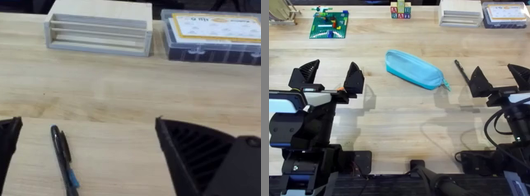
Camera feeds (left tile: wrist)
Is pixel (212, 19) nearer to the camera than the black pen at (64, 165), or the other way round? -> I'd say the black pen at (64, 165).
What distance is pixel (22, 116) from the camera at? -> Pixel (22, 116) sits about 15.5 inches away.
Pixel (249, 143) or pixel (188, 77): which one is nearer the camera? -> It looks like pixel (249, 143) is nearer.
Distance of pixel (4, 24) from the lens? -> Roughly 22.9 inches from the viewpoint.
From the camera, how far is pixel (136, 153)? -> I'd say 14.6 inches.
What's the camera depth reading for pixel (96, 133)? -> Looks like 15.2 inches.
